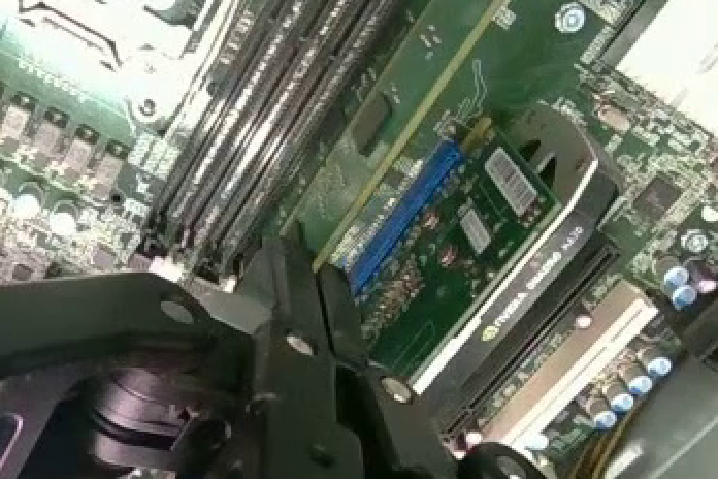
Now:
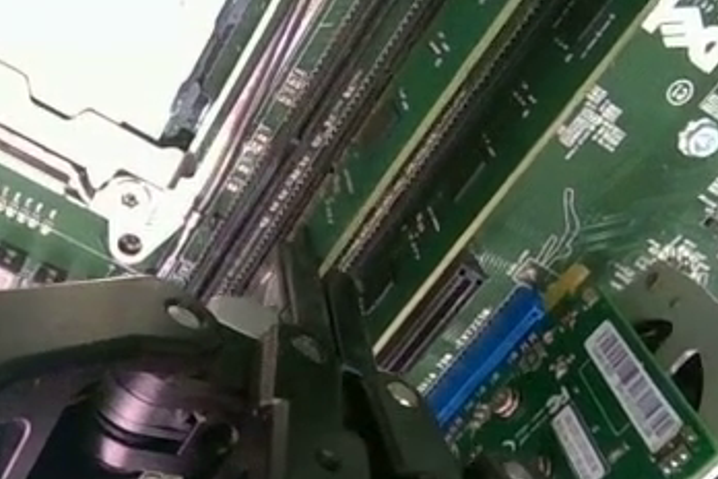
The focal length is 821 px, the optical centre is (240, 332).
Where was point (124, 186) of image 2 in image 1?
[144, 58]
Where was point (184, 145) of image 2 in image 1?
[190, 25]
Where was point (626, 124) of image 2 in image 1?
[516, 8]
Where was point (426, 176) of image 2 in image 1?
[368, 48]
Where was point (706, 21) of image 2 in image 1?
out of view
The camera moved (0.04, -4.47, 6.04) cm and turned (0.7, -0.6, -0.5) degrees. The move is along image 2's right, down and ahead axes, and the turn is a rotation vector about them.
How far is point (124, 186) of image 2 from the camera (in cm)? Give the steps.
Match in image 1: (144, 58)
Lens distortion: small
Without the rotation = (144, 58) rotated by (-0.7, 0.6, 0.5) degrees = (155, 69)
Shift in y = 69 − 186 = -117 px
Pixels from centre = 69 − 332 = -263 px
Depth = (focal length × move down − pixels from centre × move ahead) ÷ shift = (821 × (-4.47) − (-263) × 6.04) ÷ (-117) = (-3669.87 − (-1588.52)) ÷ (-117) = -2081.35 ÷ (-117) = 17.8 cm
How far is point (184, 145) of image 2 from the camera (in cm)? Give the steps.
Match in image 1: (190, 25)
Lens distortion: small
Without the rotation = (190, 25) rotated by (-0.7, 0.6, 0.5) degrees = (201, 36)
Shift in y = 36 − 145 = -109 px
Pixels from centre = 36 − 332 = -296 px
Depth = (focal length × move down − pixels from centre × move ahead) ÷ shift = (821 × (-4.47) − (-296) × 6.04) ÷ (-109) = (-3669.87 − (-1787.84)) ÷ (-109) = -1882.03 ÷ (-109) = 17.3 cm
